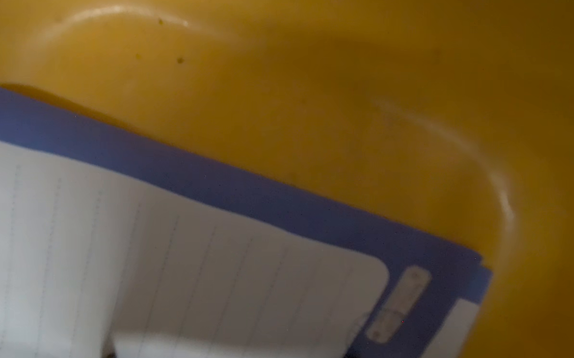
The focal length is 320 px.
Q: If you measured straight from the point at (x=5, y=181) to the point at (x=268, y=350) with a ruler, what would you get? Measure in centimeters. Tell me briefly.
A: Somewhere around 8.2 cm.
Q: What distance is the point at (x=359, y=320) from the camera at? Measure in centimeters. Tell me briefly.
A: Looks like 9.3 cm.
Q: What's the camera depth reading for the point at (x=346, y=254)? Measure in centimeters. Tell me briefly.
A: That's 8.8 cm.
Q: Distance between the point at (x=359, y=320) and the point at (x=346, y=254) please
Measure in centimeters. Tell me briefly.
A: Best guess: 1.9 cm.
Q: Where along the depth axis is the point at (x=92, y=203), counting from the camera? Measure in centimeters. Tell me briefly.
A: The point at (x=92, y=203) sits about 7.5 cm away.
